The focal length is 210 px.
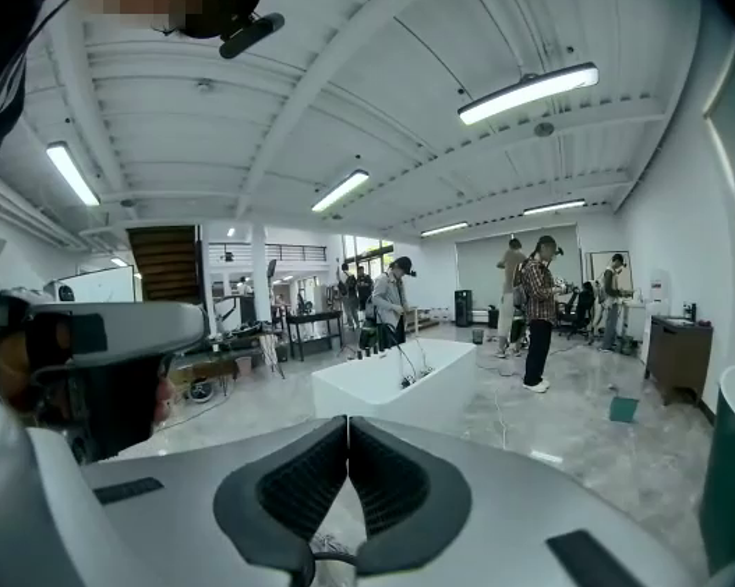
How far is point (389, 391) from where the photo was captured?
1.974m

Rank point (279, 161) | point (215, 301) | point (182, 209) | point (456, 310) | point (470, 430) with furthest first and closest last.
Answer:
point (456, 310) → point (215, 301) → point (182, 209) → point (279, 161) → point (470, 430)

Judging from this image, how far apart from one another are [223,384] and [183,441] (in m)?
1.344

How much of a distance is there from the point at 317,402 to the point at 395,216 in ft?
14.099

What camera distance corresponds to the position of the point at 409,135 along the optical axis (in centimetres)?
212.7

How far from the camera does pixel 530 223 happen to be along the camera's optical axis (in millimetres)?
4108

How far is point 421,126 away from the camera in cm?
196.4

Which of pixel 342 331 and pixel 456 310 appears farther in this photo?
pixel 456 310

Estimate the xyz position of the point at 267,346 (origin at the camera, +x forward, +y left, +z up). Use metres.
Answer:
(3.534, 1.845, -0.964)

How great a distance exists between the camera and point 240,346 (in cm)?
351.5

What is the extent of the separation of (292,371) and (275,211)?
2.940 m

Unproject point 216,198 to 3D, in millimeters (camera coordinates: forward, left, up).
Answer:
(2799, 2382, 1594)

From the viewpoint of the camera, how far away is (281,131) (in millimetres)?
1630

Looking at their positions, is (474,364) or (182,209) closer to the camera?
(474,364)

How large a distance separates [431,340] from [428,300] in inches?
146.65

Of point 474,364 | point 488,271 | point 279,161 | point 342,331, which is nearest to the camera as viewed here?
point 474,364

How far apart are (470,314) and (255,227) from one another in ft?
18.639

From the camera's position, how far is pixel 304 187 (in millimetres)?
3068

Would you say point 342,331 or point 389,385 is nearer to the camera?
point 389,385

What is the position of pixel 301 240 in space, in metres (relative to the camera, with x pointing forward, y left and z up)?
(5.007, 1.597, 1.330)

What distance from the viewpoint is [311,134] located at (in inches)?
76.96

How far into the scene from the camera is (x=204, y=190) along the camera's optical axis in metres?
2.443

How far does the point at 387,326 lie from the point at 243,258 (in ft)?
13.524
